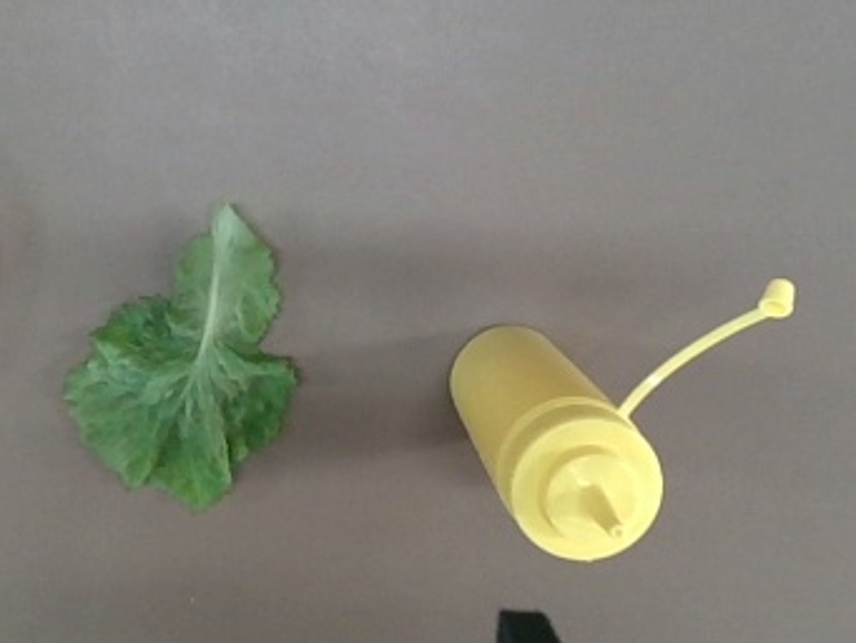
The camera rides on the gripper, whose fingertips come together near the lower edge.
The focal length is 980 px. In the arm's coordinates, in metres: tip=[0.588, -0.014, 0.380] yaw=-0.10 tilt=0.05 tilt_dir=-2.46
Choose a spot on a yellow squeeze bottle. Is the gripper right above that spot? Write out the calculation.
Yellow squeeze bottle: at (576, 475)
Spot straight below the gripper: (282, 284)
Offset right in the image ≈ 0.120 m
Offset up in the image ≈ -0.051 m
Image right, in the arm's axes = (cos(yaw), sin(yaw)) = (cos(-0.10), sin(-0.10)) = (0.995, -0.100)
Image up, in the arm's axes = (-sin(yaw), cos(yaw)) = (0.100, 0.995)
Move = offset right * image right + offset up * image up = 0.120 * (0.995, -0.100) + (-0.051) * (0.100, 0.995) = (0.114, -0.063) m
Target = tip + move = (0.588, -0.014) + (0.114, -0.063) = (0.702, -0.077) m
Distance to move = sqrt(0.114^2 + (-0.063)^2) = 0.130 m
Lined up (within 0.02 m)? 0.130 >= 0.02, so no
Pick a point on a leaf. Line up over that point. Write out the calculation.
Leaf: at (174, 395)
Spot straight below the gripper: (282, 284)
Offset right in the image ≈ -0.060 m
Offset up in the image ≈ -0.060 m
Image right, in the arm's axes = (cos(yaw), sin(yaw)) = (cos(-0.10), sin(-0.10)) = (0.995, -0.100)
Image up, in the arm's axes = (-sin(yaw), cos(yaw)) = (0.100, 0.995)
Move = offset right * image right + offset up * image up = -0.060 * (0.995, -0.100) + (-0.060) * (0.100, 0.995) = (-0.066, -0.054) m
Target = tip + move = (0.588, -0.014) + (-0.066, -0.054) = (0.522, -0.068) m
Distance to move = sqrt((-0.066)^2 + (-0.054)^2) = 0.085 m
Lined up before the move (within 0.02 m)? 0.085 >= 0.02, so no
